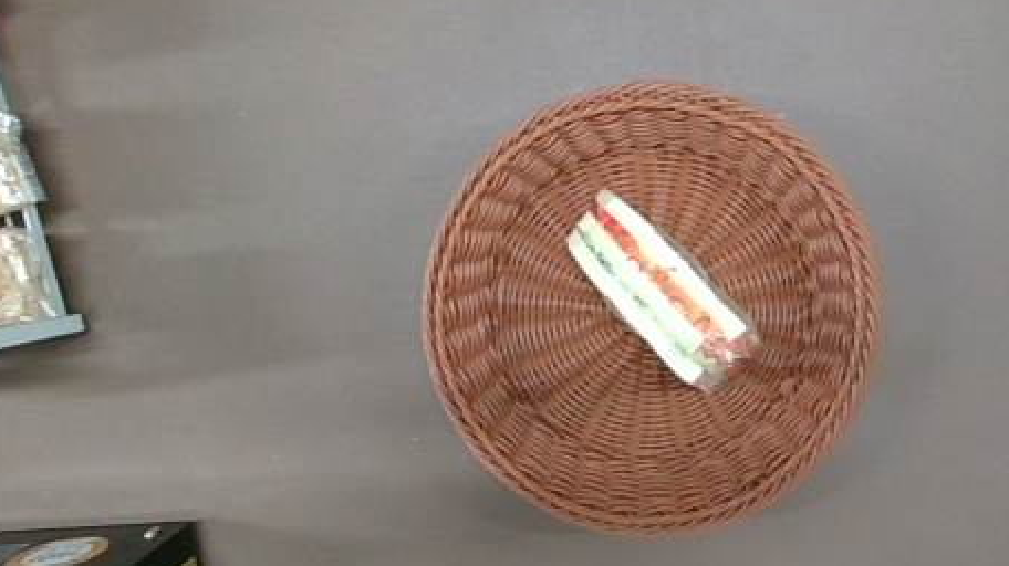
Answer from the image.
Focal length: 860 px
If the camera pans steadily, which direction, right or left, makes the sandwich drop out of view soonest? left
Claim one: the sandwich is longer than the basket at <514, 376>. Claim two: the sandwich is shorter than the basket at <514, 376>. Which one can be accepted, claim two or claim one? claim two
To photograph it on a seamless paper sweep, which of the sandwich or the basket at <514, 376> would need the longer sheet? the basket
